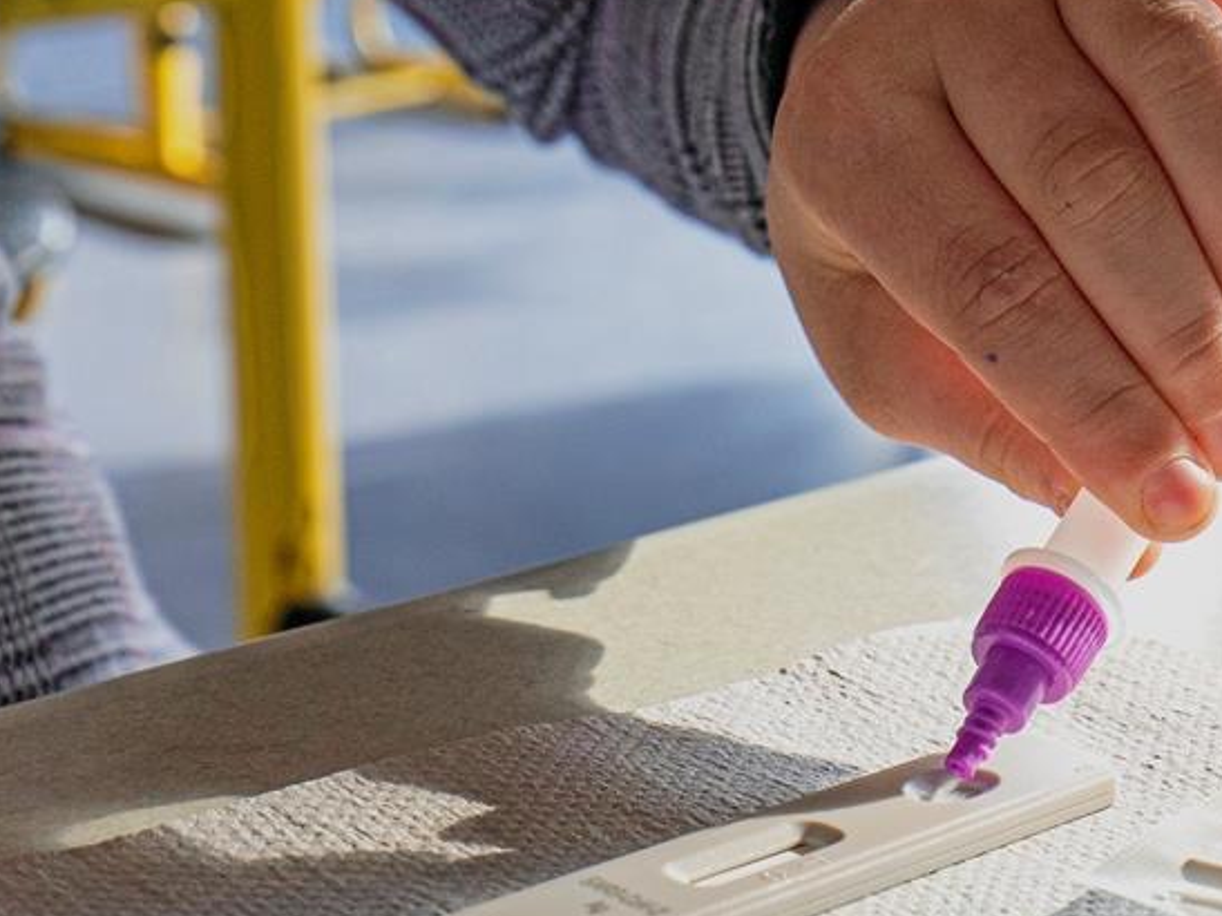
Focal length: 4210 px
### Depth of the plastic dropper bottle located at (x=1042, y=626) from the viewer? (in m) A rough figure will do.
0.37

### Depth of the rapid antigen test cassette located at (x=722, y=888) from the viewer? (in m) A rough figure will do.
0.35

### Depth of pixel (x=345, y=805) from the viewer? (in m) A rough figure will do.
0.38

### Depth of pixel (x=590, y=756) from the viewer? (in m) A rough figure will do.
0.38

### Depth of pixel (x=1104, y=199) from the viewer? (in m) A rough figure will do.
0.38

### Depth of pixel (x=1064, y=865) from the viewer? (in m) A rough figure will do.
0.36

